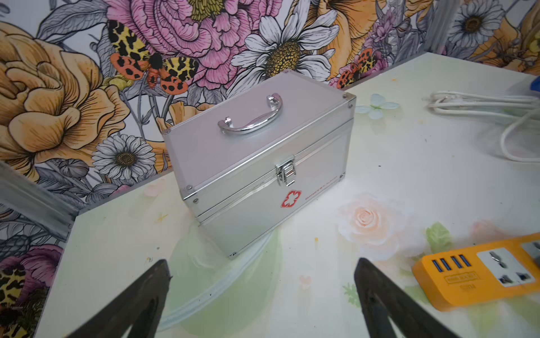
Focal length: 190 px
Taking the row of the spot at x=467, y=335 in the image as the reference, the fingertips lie above it.
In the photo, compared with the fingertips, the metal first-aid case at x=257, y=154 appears higher.
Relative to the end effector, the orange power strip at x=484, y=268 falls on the right.
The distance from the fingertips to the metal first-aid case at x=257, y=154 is 0.135 meters.
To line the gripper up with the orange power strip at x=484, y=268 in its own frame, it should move 0.250 meters right and 0.108 meters down.
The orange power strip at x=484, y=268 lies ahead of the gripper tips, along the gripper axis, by 0.079 meters.
